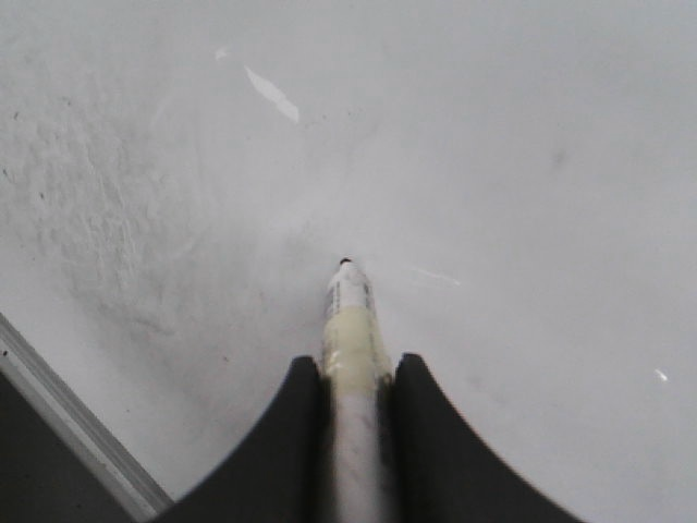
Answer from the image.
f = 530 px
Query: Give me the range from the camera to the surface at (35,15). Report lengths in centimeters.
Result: 24.2 centimeters
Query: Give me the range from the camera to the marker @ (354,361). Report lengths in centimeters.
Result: 10.7 centimeters
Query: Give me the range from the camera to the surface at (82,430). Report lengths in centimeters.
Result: 24.3 centimeters
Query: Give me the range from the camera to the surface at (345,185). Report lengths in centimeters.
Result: 19.5 centimeters
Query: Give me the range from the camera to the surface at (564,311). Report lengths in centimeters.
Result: 17.2 centimeters
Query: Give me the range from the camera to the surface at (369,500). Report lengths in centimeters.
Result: 7.4 centimeters
